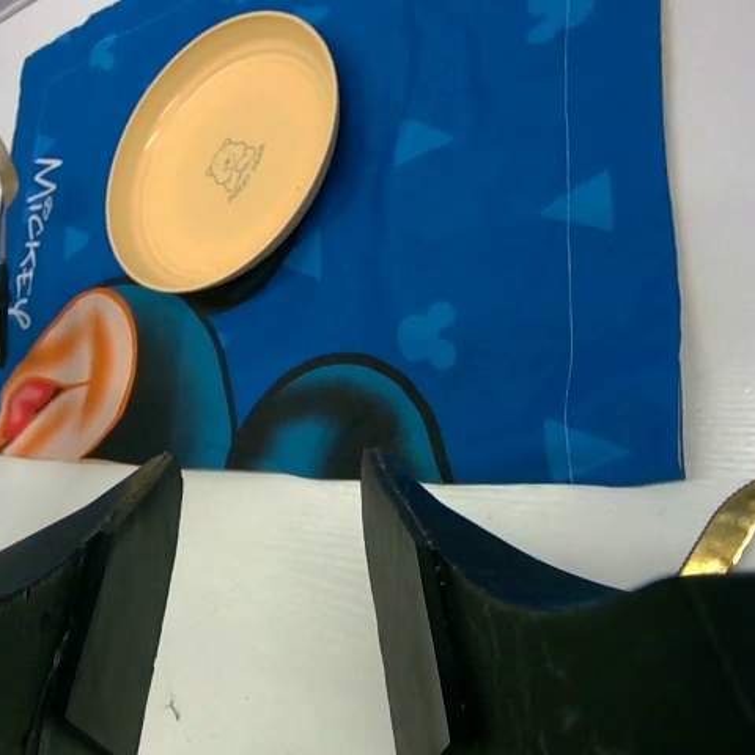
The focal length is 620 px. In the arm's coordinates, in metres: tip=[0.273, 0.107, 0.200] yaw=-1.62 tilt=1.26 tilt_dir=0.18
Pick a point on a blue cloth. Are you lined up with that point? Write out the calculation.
Blue cloth: at (475, 282)
Going straight down, the gripper lands at: (506, 516)
Gap right in the image ~ 0.000 m
Gap up in the image ~ 0.114 m
Image right, in the arm's axes = (cos(yaw), sin(yaw)) = (cos(-1.62), sin(-1.62)) = (-0.049, -0.999)
Image up, in the arm's axes = (-sin(yaw), cos(yaw)) = (0.999, -0.049)
Move = gap right * image right + gap up * image up = 0.000 * (-0.049, -0.999) + 0.114 * (0.999, -0.049) = (0.114, -0.006) m
Goal = tip + move = (0.273, 0.107) + (0.114, -0.006) = (0.387, 0.101) m
Length of the move = sqrt(0.114**2 + (-0.006)**2) = 0.114 m
Lined up (within 0.02 m)? 0.114 >= 0.02, so no
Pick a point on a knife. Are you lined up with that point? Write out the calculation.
Knife: at (727, 534)
Going straight down, the gripper lands at: (506, 516)
Gap right in the image ~ 0.083 m
Gap up in the image ~ -0.013 m
Image right, in the arm's axes = (cos(yaw), sin(yaw)) = (cos(-1.62), sin(-1.62)) = (-0.049, -0.999)
Image up, in the arm's axes = (-sin(yaw), cos(yaw)) = (0.999, -0.049)
Move = gap right * image right + gap up * image up = 0.083 * (-0.049, -0.999) + (-0.013) * (0.999, -0.049) = (-0.017, -0.082) m
Goal = tip + move = (0.273, 0.107) + (-0.017, -0.082) = (0.256, 0.025) m
Length of the move = sqrt((-0.017)**2 + (-0.082)**2) = 0.084 m
Lined up (within 0.02 m)? 0.084 >= 0.02, so no
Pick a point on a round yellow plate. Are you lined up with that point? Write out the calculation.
Round yellow plate: at (228, 140)
Going straight down, the gripper lands at: (506, 516)
Gap right in the image ~ -0.156 m
Gap up in the image ~ 0.267 m
Image right, in the arm's axes = (cos(yaw), sin(yaw)) = (cos(-1.62), sin(-1.62)) = (-0.049, -0.999)
Image up, in the arm's axes = (-sin(yaw), cos(yaw)) = (0.999, -0.049)
Move = gap right * image right + gap up * image up = -0.156 * (-0.049, -0.999) + 0.267 * (0.999, -0.049) = (0.274, 0.143) m
Goal = tip + move = (0.273, 0.107) + (0.274, 0.143) = (0.547, 0.250) m
Length of the move = sqrt(0.274**2 + 0.143**2) = 0.309 m
Lined up (within 0.02 m)? 0.309 >= 0.02, so no
